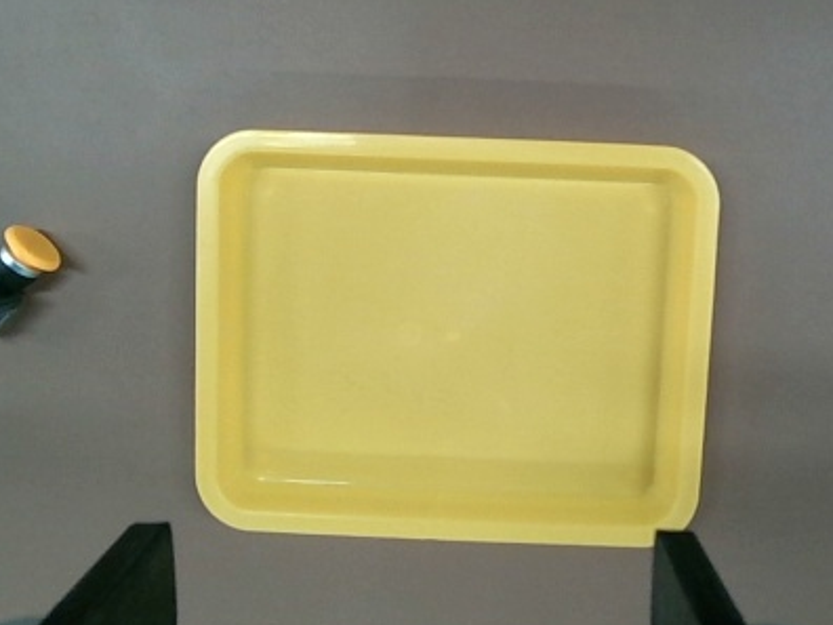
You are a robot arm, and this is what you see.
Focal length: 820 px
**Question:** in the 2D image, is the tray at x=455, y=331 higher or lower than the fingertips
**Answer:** Higher

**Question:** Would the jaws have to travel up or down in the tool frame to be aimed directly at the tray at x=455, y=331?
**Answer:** Down

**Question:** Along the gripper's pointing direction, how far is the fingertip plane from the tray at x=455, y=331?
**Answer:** 15.3 inches

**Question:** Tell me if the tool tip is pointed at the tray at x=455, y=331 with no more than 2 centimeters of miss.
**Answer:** No

